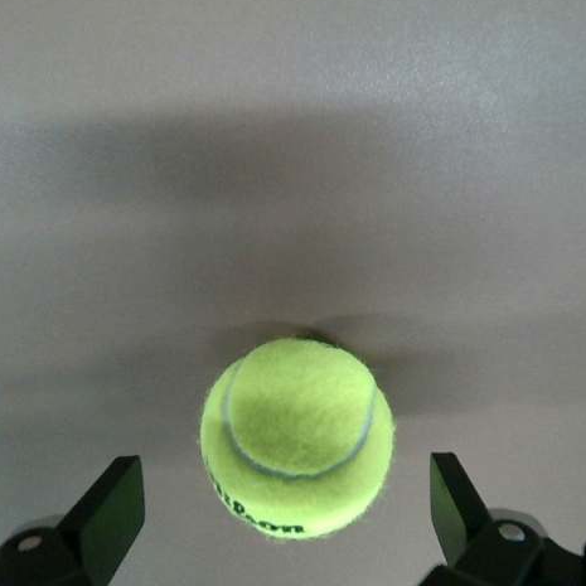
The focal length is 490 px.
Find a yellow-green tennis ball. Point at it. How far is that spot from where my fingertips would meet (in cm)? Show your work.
Where the fingertips would meet: pixel (286, 463), depth ≈ 16.4 cm
Yellow-green tennis ball: pixel (298, 434), depth ≈ 14.8 cm
Forward = object depth − fingertip depth = 14.8 − 16.4 = -1.6 cm
Right of the fingertips ≈ 0.4 cm
Down from the fingertips ≈ -1.5 cm
Straight-line distance = √(forward² + right² + down²) = √((-1.6)² + 0.4² + (-1.5)²) = 2.2 cm
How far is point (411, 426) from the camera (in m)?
0.21
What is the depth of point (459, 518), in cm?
11.7
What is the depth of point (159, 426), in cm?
21.2
